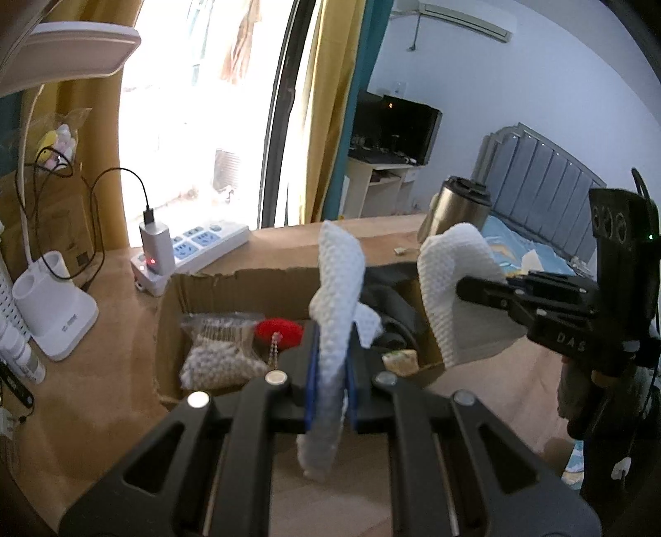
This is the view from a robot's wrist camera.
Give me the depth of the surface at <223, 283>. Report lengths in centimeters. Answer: 22.7 centimeters.
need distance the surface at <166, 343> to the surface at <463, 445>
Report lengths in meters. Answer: 0.206 meters.
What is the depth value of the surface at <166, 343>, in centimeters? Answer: 16.8 centimeters.
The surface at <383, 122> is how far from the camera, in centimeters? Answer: 162.4 centimeters.
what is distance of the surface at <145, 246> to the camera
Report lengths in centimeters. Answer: 24.7 centimeters.
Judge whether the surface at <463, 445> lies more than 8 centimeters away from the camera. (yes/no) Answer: No.
